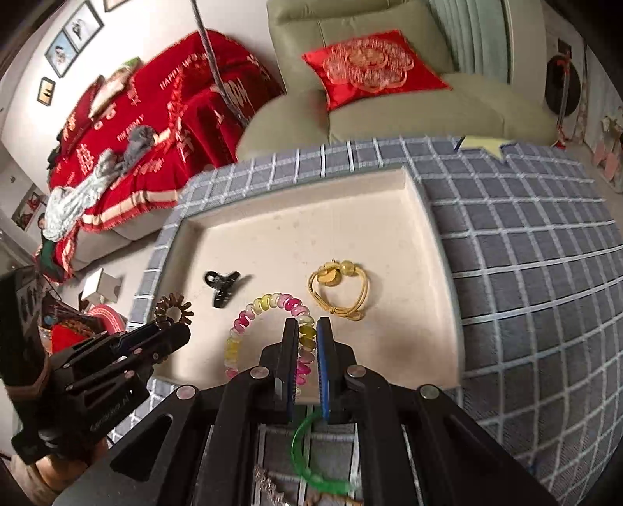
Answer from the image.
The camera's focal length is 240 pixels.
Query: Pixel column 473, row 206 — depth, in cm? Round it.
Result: Maybe 21 centimetres.
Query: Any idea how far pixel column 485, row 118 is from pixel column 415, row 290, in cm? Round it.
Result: Close to 58 centimetres.
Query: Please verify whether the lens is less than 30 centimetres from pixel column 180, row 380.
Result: yes
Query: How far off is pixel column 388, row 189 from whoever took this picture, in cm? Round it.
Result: Approximately 24 centimetres.
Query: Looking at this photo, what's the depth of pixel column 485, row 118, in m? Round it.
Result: Pixel column 485, row 118 sits about 0.39 metres away.
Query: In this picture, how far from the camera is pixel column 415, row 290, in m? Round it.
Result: Pixel column 415, row 290 sits about 0.18 metres away.
